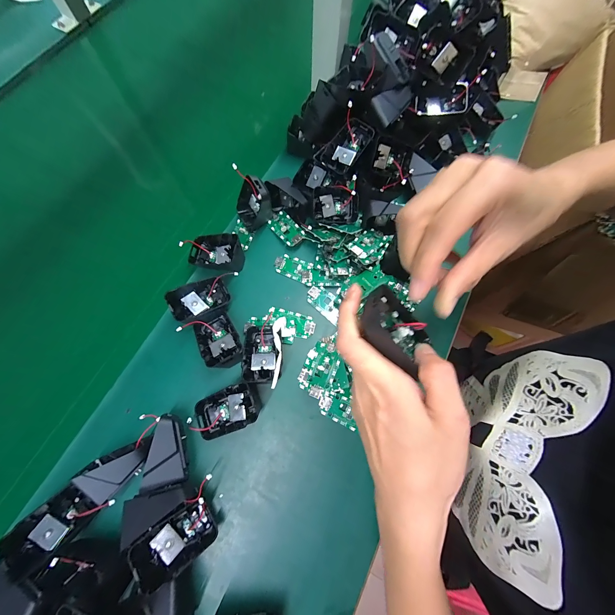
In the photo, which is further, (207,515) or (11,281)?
(11,281)

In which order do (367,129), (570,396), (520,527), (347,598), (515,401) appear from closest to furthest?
(520,527) < (570,396) < (515,401) < (347,598) < (367,129)

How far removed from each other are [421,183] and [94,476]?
513 mm

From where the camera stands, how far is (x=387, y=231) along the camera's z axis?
38.1 centimetres

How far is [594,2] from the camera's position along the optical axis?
1.427ft

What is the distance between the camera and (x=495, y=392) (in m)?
0.24

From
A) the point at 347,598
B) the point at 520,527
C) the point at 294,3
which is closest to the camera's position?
the point at 520,527

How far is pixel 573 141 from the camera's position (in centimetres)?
37.9

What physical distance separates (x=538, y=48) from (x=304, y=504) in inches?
31.27

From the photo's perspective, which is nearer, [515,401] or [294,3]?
[515,401]

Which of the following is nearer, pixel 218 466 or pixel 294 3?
pixel 218 466

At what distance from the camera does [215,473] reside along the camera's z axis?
295mm

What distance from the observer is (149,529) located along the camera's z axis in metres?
0.24

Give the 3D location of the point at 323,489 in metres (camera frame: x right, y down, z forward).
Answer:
(0.017, 0.197, 0.288)

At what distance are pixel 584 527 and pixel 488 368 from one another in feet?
0.48

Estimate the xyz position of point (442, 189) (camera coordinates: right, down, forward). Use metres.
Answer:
(0.080, -0.070, 0.157)

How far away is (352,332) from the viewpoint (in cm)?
17.0

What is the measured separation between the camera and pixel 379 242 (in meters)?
0.36

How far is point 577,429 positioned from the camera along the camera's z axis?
7.35 inches

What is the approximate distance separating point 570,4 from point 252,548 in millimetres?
889

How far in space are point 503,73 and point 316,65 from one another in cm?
32.3

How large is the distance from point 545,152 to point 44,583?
817 millimetres

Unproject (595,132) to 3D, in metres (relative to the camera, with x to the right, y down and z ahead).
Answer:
(0.378, -0.230, 0.349)
